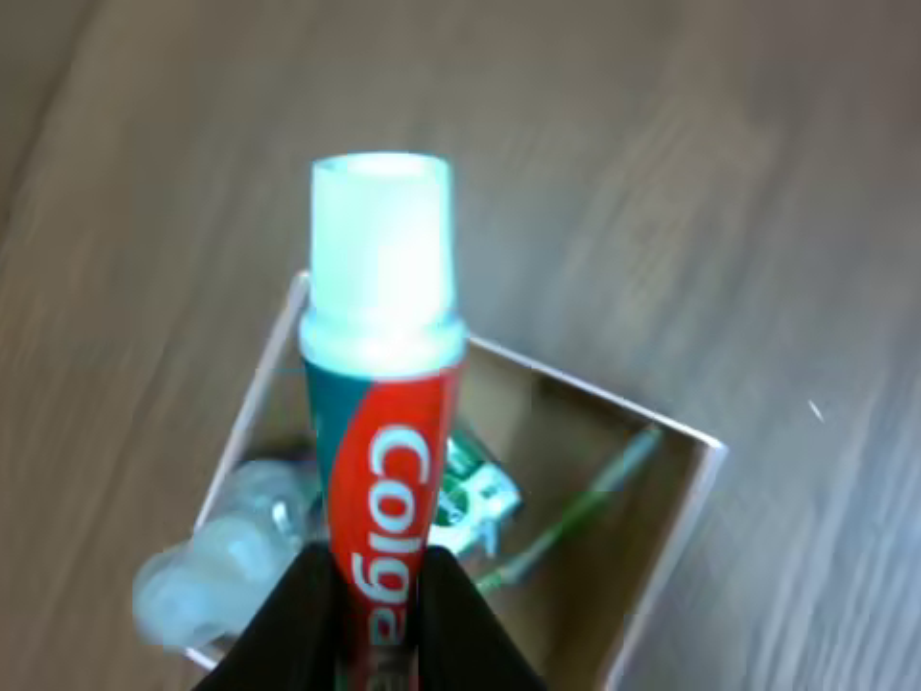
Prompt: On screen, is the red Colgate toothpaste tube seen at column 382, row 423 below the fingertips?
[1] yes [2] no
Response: 2

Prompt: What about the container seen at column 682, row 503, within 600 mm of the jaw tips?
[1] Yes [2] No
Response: 1

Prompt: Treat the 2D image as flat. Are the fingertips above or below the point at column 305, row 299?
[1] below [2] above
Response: 1

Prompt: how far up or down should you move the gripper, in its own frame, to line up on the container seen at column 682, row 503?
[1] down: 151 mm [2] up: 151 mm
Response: 1

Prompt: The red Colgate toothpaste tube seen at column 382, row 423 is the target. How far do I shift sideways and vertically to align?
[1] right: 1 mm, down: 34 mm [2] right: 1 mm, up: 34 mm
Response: 2

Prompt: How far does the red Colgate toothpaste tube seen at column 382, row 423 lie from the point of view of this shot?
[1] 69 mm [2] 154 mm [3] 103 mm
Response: 1

